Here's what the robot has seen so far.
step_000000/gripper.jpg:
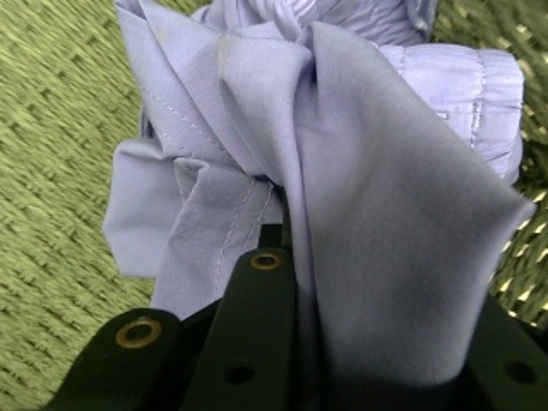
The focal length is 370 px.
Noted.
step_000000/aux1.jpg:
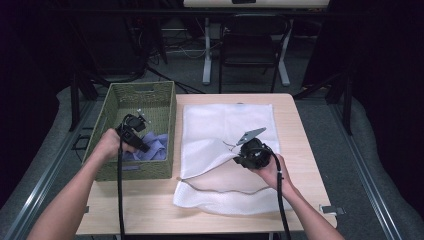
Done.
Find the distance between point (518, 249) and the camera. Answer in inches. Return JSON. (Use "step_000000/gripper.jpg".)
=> {"estimate_in": 5.3}
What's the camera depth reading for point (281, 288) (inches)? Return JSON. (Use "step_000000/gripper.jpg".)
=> {"estimate_in": 2.9}
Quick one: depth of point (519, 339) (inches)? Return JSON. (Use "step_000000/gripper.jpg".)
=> {"estimate_in": 2.2}
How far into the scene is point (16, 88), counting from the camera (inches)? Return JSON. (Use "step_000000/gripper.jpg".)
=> {"estimate_in": 6.7}
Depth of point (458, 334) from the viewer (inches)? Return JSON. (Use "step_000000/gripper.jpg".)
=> {"estimate_in": 2.2}
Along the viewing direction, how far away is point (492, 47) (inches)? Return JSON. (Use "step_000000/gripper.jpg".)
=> {"estimate_in": 4.2}
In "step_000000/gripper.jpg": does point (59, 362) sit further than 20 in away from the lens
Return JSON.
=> {"estimate": false}
